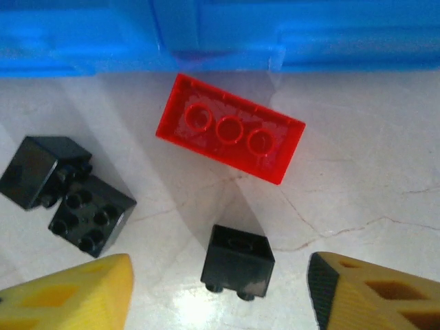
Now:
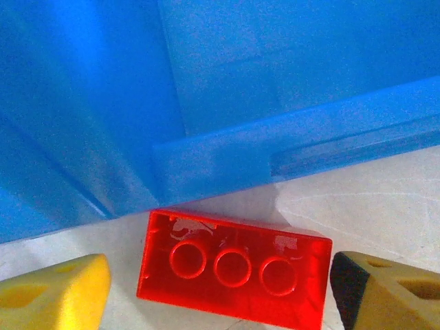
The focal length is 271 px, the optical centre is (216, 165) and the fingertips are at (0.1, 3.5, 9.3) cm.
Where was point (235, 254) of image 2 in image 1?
[233, 121]
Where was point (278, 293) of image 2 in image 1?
[257, 153]
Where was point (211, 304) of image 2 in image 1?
[208, 152]
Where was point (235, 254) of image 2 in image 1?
[233, 120]
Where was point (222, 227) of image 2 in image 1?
[228, 101]
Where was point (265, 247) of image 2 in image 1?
[256, 122]
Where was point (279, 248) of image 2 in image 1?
[265, 125]
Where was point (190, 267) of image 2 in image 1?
[198, 124]
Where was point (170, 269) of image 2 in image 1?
[183, 123]
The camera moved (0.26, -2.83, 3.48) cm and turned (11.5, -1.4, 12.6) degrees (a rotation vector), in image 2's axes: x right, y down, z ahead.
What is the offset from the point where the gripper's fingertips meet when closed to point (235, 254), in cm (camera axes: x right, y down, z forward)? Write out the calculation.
Same point in image 1: (233, 121)
Lens distortion: small
Without the rotation = (233, 121) rotated by (-11.5, 1.4, -12.6) degrees = (235, 172)
Shift in y = 172 − 254 = -82 px
Pixels from centre = 172 − 165 = 7 px
Depth = (focal length × move down − pixels from centre × move ahead) ÷ shift = (271 × (-2.83) − 7 × 3.48) ÷ (-82) = (-766.93 − 24.36) ÷ (-82) = -791.29 ÷ (-82) = 9.6 cm
Right of the camera = (x − centre x) × depth ÷ focal length = (235 − 216) × 9.6 ÷ 271 = 0.7 cm
Down from the camera = (y − centre y) × depth ÷ focal length = (254 − 165) × 9.6 ÷ 271 = 3.2 cm
From the fingertips = (right, down, depth) − fingertips = (0.7, 3.2, 9.6) − (0.1, 3.5, 9.3) = (0.6, -0.3, 0.3) cm
If I closed now, would that point be between the fingertips? yes
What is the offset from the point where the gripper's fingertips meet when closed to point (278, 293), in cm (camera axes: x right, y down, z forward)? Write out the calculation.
Same point in image 1: (257, 153)
Lens distortion: small
Without the rotation = (257, 153) rotated by (-11.5, 1.4, -12.6) degrees = (266, 198)
Shift in y = 198 − 293 = -95 px
Pixels from centre = 198 − 165 = 33 px
Depth = (focal length × move down − pixels from centre × move ahead) ÷ shift = (271 × (-2.83) − 33 × 3.48) ÷ (-95) = (-766.93 − 114.84) ÷ (-95) = -881.77 ÷ (-95) = 9.3 cm
Right of the camera = (x − centre x) × depth ÷ focal length = (278 − 216) × 9.3 ÷ 271 = 2.1 cm
Down from the camera = (y − centre y) × depth ÷ focal length = (293 − 165) × 9.3 ÷ 271 = 4.4 cm
From the fingertips = (right, down, depth) − fingertips = (2.1, 4.4, 9.3) − (0.1, 3.5, 9.3) = (2.0, 0.9, 0.0) cm
If I closed now, would that point be between the fingertips? yes
